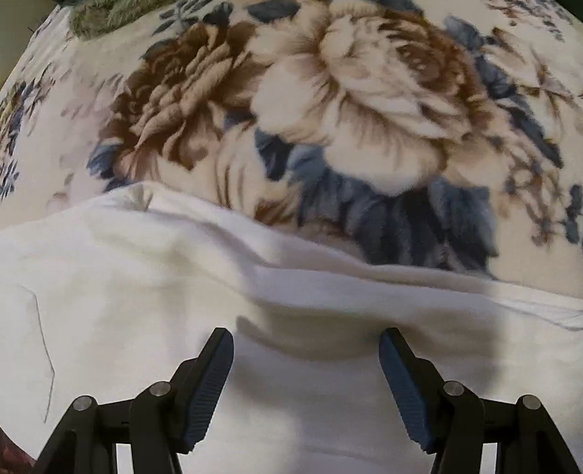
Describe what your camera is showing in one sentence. Two black gripper fingers are held over a plain white cloth, with a fabric printed with large flowers and dark blue leaves beyond it.
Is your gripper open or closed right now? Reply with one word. Open
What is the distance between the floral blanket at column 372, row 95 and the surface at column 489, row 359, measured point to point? It's about 17.8 centimetres.
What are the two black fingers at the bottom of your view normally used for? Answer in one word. Grasping
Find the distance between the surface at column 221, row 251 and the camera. That's 14.9 centimetres.
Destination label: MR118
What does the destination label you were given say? The destination label says MR118.
